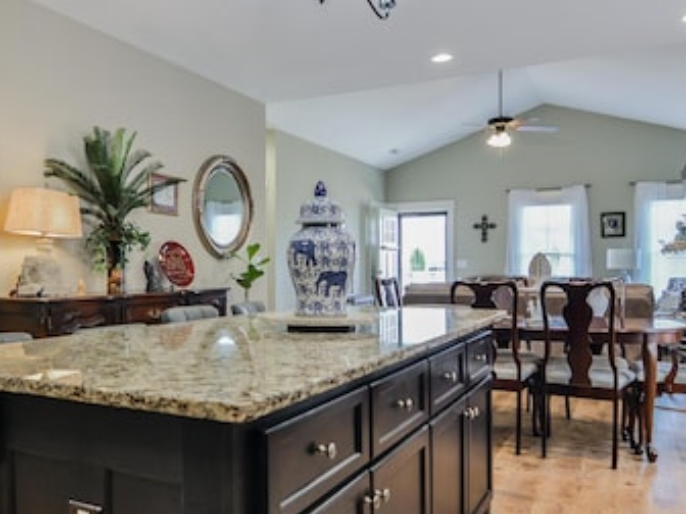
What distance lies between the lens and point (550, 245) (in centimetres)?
1064

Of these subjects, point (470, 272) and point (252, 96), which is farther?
point (470, 272)

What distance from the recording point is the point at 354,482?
1380 mm

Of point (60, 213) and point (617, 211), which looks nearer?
point (60, 213)

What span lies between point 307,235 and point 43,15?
2.84 metres

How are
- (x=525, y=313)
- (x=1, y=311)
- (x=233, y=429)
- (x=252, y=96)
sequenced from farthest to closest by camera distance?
1. (x=252, y=96)
2. (x=525, y=313)
3. (x=1, y=311)
4. (x=233, y=429)

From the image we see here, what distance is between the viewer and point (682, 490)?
3.46 meters

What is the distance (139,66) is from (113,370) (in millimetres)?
3870

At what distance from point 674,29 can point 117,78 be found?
12.6 ft

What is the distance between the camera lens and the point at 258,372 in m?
1.21

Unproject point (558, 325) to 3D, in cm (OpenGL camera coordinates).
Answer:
(131, -43, -433)

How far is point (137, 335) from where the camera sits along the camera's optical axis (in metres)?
1.94

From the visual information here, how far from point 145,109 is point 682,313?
5.74 metres

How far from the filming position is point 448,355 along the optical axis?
212 centimetres

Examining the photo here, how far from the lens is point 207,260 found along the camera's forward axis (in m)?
5.36

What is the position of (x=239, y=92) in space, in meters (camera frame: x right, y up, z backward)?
(-0.96, 1.50, -5.84)

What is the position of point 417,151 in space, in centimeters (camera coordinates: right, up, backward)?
(117, 174, -1116)

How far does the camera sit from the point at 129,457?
3.49 ft

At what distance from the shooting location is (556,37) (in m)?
4.94

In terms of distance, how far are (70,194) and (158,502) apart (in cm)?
294

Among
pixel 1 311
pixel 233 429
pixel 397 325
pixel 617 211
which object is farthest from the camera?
pixel 617 211

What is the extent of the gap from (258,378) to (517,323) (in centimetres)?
318

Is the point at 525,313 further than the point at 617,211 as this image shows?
No
